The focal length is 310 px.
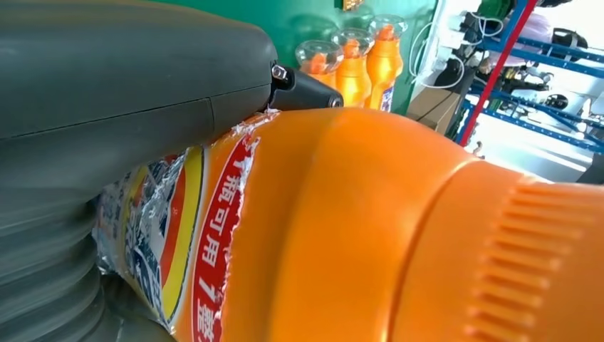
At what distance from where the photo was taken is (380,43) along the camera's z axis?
1.640ft

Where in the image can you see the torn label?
(185,242)
